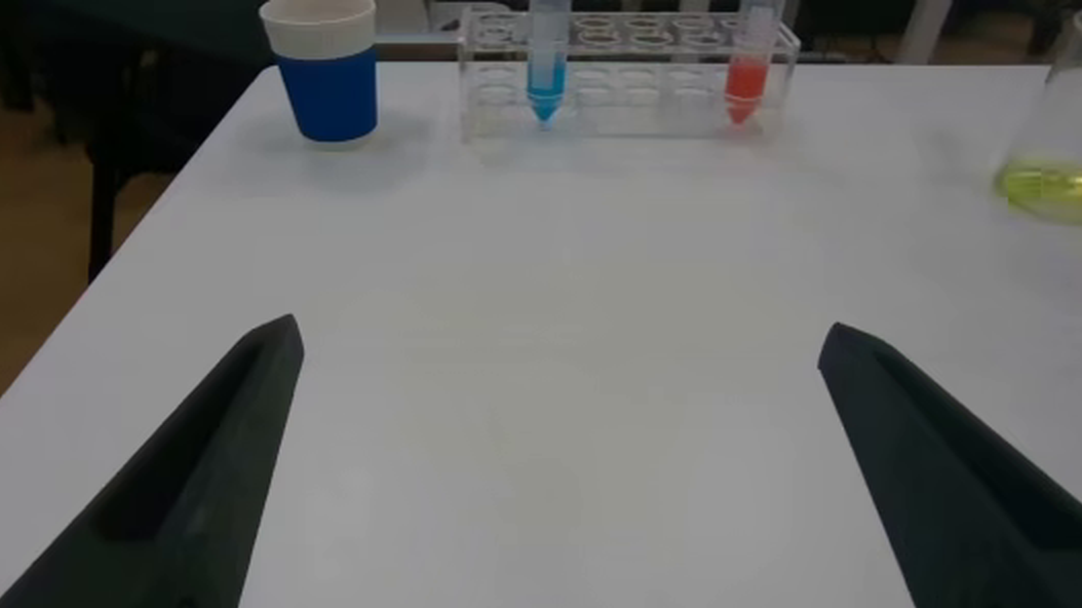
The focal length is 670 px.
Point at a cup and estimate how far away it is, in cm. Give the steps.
Position in the image: (339, 114)
Edges: (281, 72), (373, 70)
Apparent span = √((373 - 281)² + (72 - 70)²) = 92 px
Real span ≈ 6.3 cm
Depth = focal length × real span / apparent span = 670 × 6.3 / 92 = 45.9 cm
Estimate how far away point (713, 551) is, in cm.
25.1
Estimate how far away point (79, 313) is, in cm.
35.4
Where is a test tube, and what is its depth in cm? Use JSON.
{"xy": [549, 64], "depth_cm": 46.7}
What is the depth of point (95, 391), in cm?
31.3
